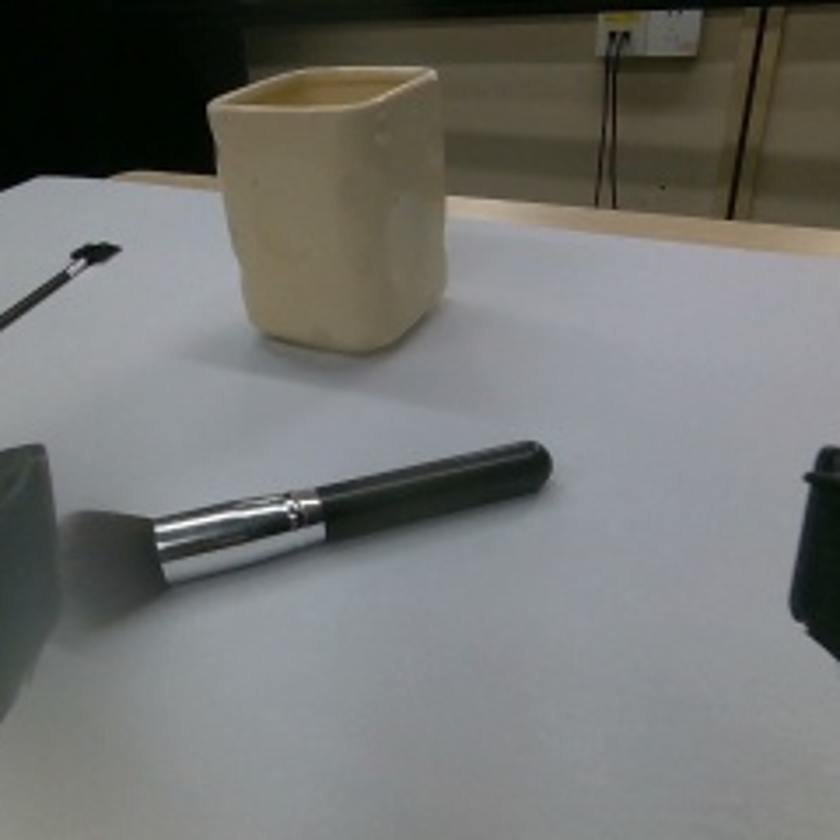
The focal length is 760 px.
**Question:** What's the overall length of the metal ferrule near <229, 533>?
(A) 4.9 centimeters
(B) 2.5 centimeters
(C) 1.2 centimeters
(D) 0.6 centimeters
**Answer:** (A)

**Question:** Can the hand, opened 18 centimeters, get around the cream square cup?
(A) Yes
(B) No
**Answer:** (A)

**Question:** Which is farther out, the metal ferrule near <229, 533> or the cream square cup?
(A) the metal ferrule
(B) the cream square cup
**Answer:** (B)

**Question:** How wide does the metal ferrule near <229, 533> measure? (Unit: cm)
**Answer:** 1.8 centimeters.

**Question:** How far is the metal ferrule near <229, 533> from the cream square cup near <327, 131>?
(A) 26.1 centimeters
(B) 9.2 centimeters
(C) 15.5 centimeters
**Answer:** (C)

